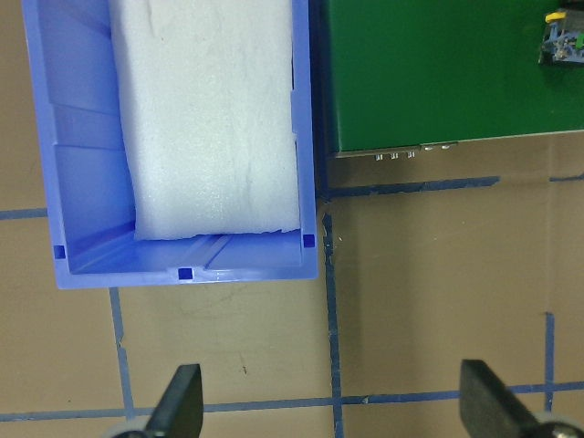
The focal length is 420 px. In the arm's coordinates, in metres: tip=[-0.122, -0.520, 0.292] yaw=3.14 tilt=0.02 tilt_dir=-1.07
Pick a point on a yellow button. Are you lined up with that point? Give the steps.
Yellow button: at (555, 16)
Where the gripper would land: (314, 274)
Error right in the picture ≈ 0.208 m
Error up in the picture ≈ 0.203 m
Picture right, in the arm's axes = (cos(yaw), sin(yaw)) = (cos(3.14), sin(3.14)) = (-1.000, 0.002)
Picture up, in the arm's axes = (-sin(yaw), cos(yaw)) = (-0.002, -1.000)
Move = error right × picture right + error up × picture up = 0.208 × (-1.000, 0.002) + 0.203 × (-0.002, -1.000) = (-0.208, -0.203) m
Target = tip + move = (-0.122, -0.520) + (-0.208, -0.203) = (-0.330, -0.723) m
Length of the move = √((-0.208)² + (-0.203)²) = 0.291 m
Lined up (within 0.02 m)? 0.291 ≥ 0.02, so no
